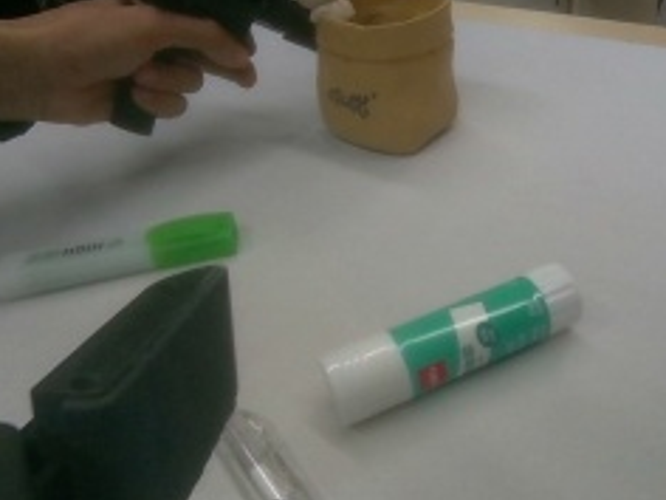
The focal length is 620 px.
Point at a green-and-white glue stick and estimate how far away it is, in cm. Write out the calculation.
Position in the image: (452, 340)
Opposite edges: (333, 394), (574, 290)
Apparent size = √((574 - 333)² + (394 - 290)²) = 262 px
Real size ≈ 9.4 cm
Depth = focal length × real size / apparent size = 620 × 9.4 / 262 = 22.2 cm
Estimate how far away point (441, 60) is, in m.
0.337
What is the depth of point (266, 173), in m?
0.360
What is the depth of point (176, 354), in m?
0.076
